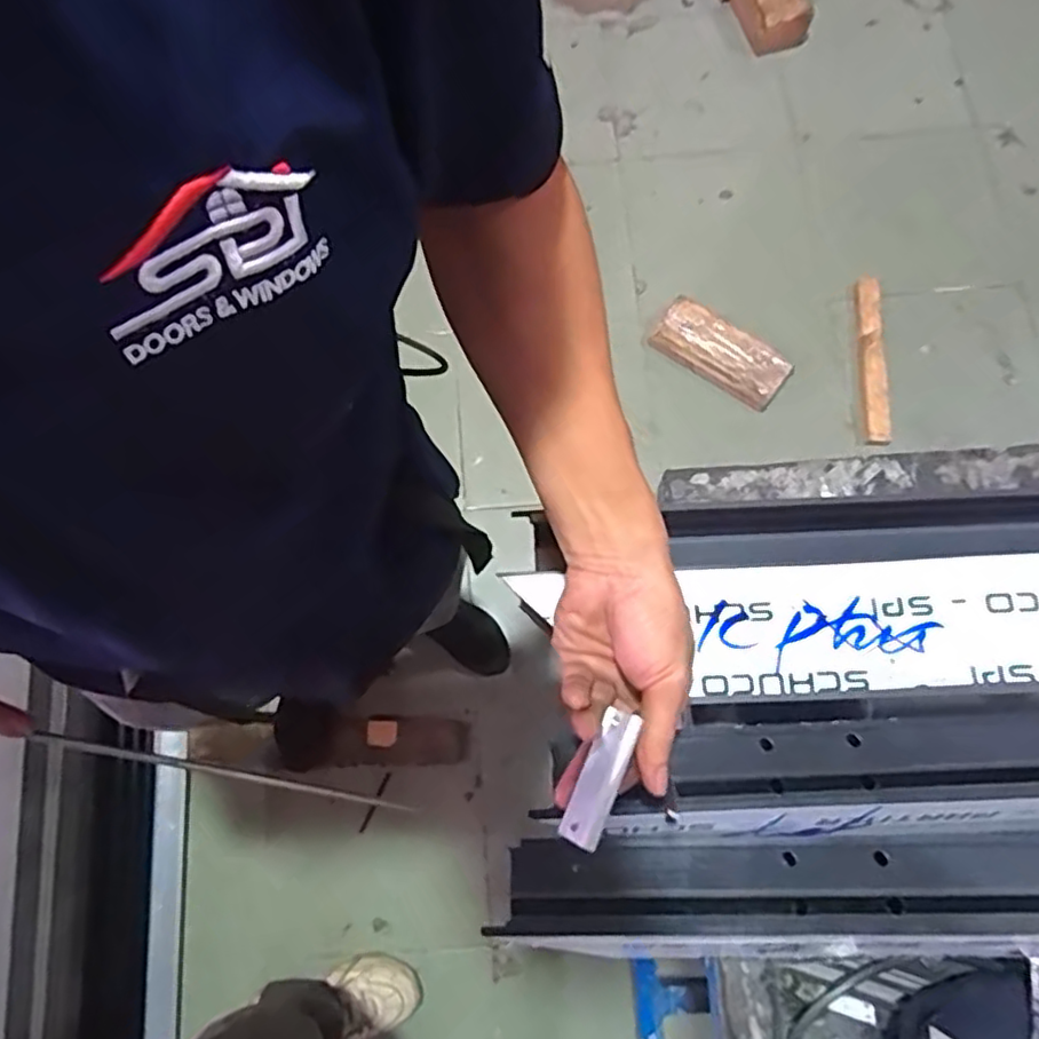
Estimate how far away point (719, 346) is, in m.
1.46
